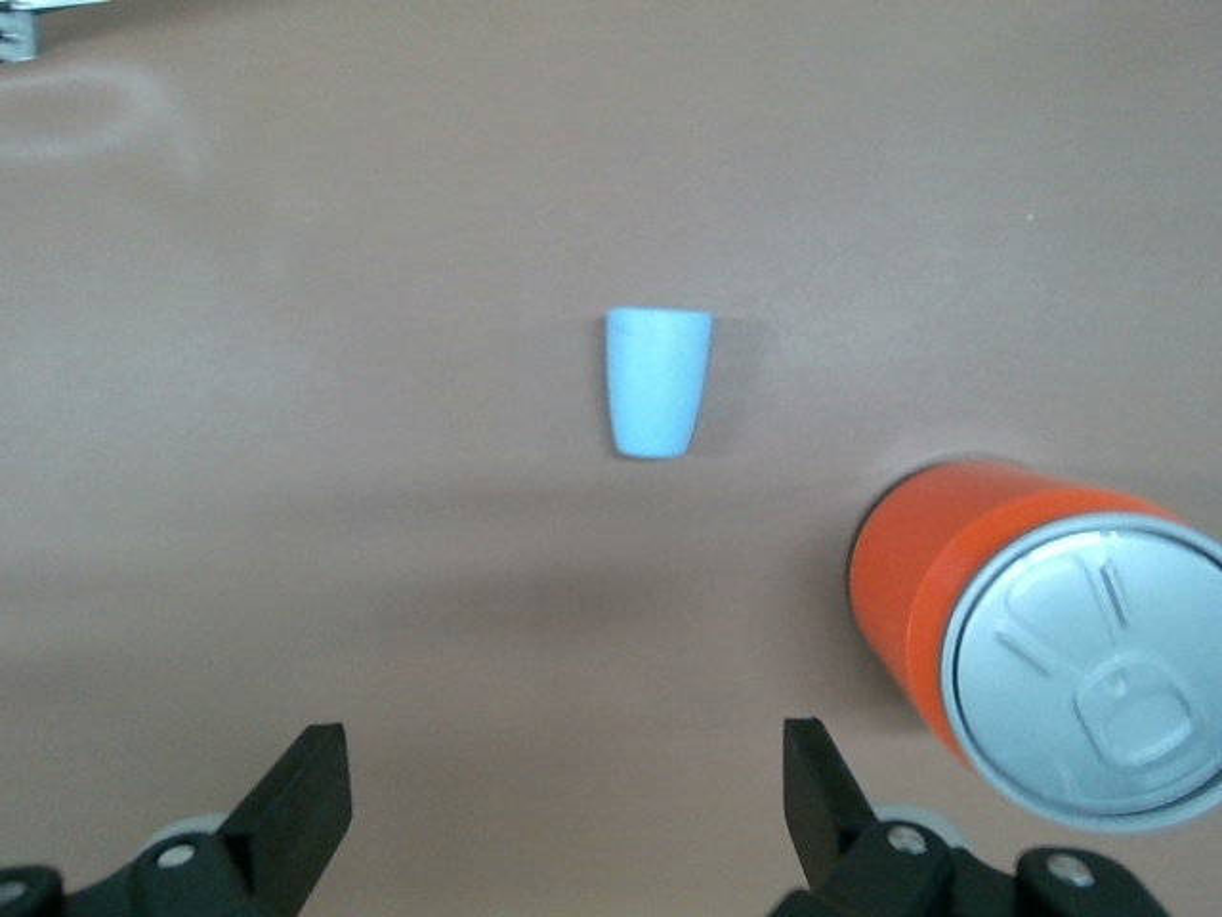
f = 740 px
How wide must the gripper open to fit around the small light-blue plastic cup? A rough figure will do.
7 cm.
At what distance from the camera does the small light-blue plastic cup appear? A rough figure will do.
53 cm.
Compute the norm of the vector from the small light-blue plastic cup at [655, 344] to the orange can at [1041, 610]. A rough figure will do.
29 cm.
